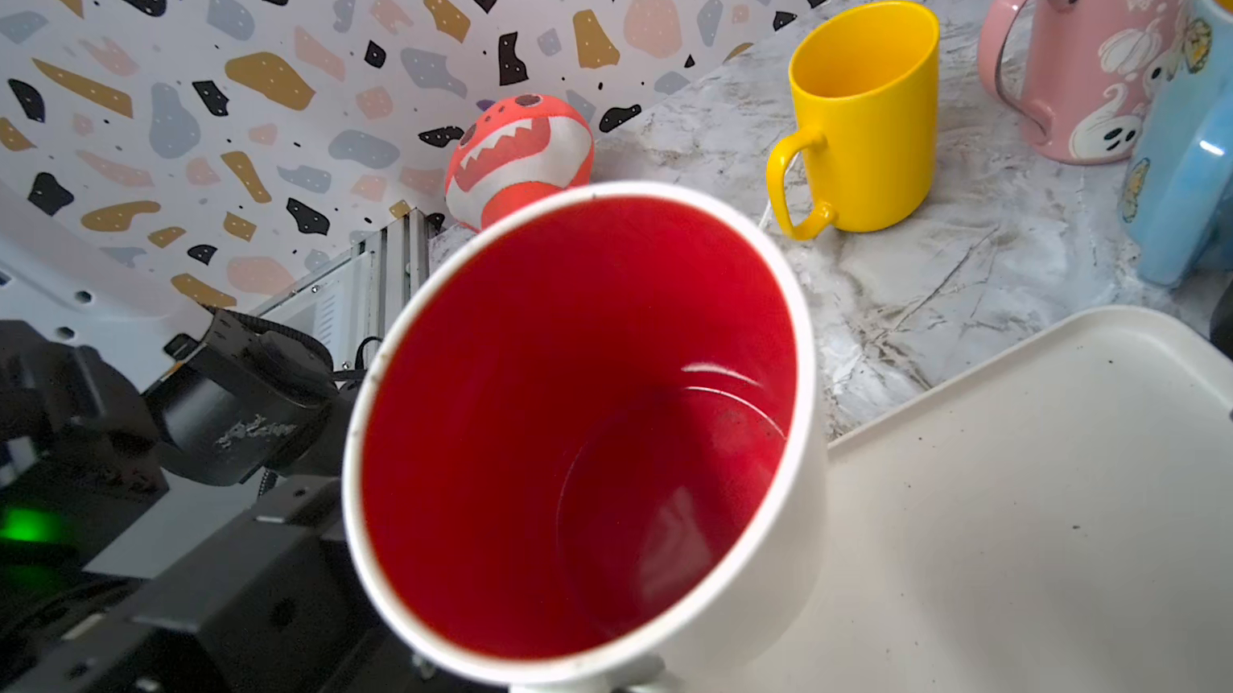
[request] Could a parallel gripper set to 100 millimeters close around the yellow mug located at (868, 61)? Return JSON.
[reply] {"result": true}
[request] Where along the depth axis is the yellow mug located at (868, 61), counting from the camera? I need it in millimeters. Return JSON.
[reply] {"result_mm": 333}
